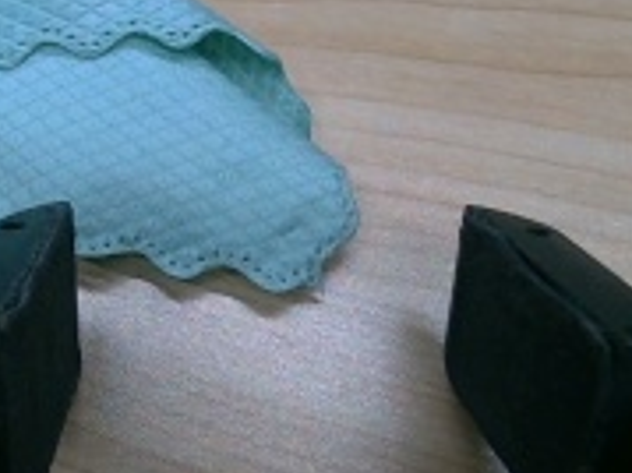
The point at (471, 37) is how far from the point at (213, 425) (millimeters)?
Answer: 84
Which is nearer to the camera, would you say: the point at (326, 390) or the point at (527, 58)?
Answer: point at (326, 390)
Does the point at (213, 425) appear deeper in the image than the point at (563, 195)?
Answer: No.
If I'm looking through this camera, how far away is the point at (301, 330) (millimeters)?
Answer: 110
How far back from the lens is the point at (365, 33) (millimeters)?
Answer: 140
